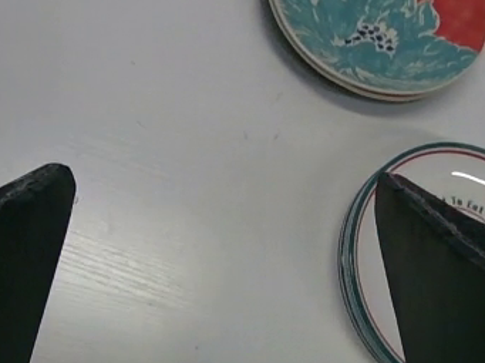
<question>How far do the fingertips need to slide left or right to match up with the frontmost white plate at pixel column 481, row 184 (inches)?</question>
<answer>Roughly 8.2 inches to the right.</answer>
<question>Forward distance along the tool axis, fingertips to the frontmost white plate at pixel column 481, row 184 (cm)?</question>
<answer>The frontmost white plate at pixel column 481, row 184: 17.8 centimetres.</answer>
